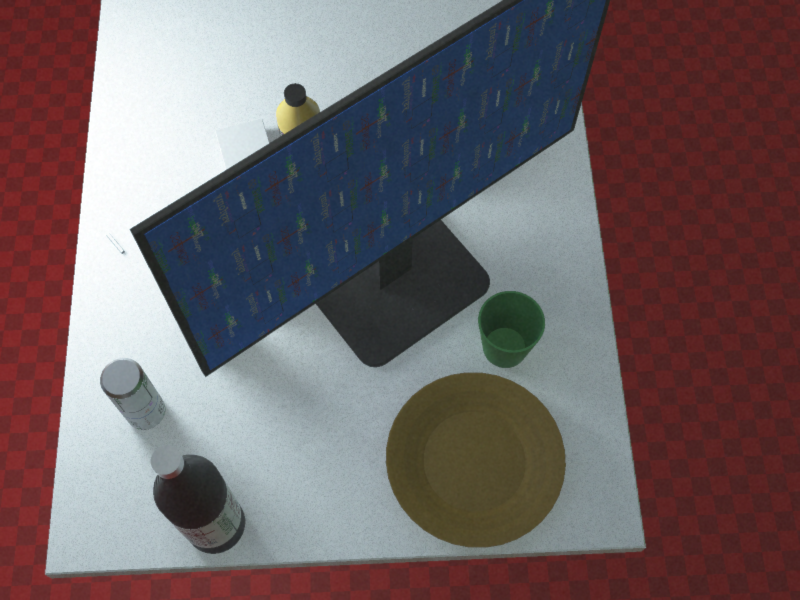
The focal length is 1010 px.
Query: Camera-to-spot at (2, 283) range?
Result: Roughly 2.42 m.
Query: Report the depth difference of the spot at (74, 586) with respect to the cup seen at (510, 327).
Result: Roughly 0.74 m.
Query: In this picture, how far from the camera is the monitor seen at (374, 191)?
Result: Roughly 1.13 m.
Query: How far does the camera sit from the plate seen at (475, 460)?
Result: Roughly 1.31 m.
